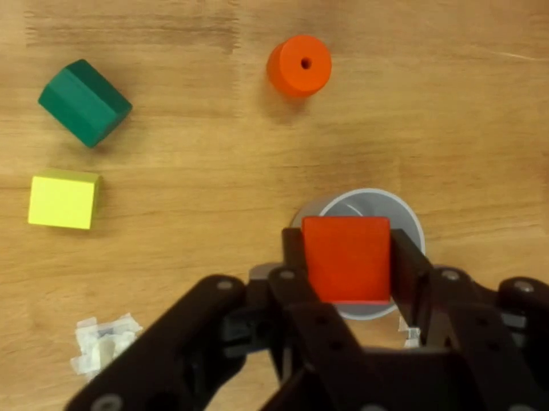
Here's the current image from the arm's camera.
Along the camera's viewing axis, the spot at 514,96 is 368 millimetres out.
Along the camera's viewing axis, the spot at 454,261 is 365 millimetres out.
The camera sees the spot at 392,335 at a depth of 354 millimetres.
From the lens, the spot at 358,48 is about 323 millimetres away.
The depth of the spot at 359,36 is 323 millimetres.
